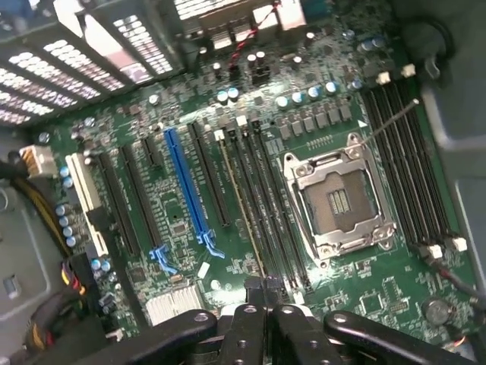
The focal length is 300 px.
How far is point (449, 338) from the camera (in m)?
0.254
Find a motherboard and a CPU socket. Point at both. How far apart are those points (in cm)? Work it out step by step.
Motherboard: pixel (233, 170), depth ≈ 25.1 cm
CPU socket: pixel (339, 205), depth ≈ 25.0 cm
Offset in the image plane ≈ 9.4 cm
Depth offset = 25.1 - 25.0 = 0.1 cm
Total distance = √(offset in the image plane² + depth offset²) = √(9.4² + 0.1²) = 9.4 cm
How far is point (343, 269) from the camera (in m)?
0.254
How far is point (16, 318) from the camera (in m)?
0.195
